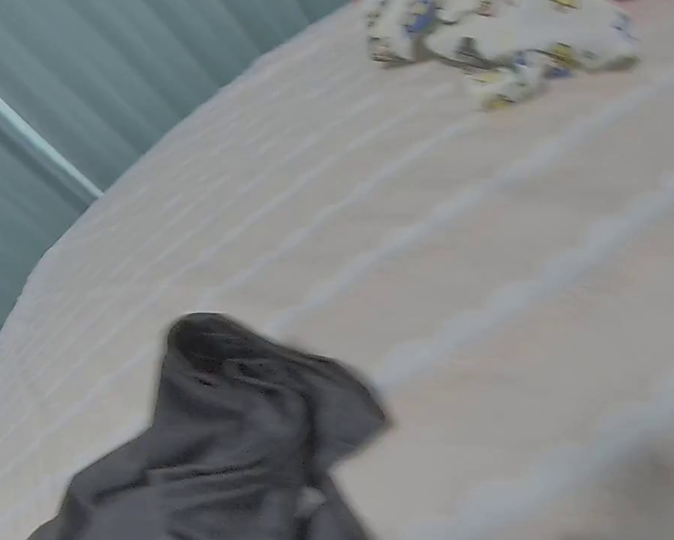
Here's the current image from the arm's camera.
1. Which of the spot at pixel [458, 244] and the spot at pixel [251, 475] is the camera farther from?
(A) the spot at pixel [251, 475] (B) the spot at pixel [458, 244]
B
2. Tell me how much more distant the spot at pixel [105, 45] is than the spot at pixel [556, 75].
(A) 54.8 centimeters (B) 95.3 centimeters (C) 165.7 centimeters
B
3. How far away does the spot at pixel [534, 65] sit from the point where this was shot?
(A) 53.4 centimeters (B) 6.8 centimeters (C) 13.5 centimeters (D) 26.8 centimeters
D
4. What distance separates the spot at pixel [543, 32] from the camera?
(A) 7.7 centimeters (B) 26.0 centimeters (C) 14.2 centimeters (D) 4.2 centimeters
B
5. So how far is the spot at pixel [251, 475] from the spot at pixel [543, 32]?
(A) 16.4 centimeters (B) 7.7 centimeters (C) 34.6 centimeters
C
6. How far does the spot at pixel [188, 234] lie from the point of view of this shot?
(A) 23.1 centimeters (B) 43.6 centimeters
B
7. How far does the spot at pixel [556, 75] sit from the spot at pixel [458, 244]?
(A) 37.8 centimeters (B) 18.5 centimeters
B
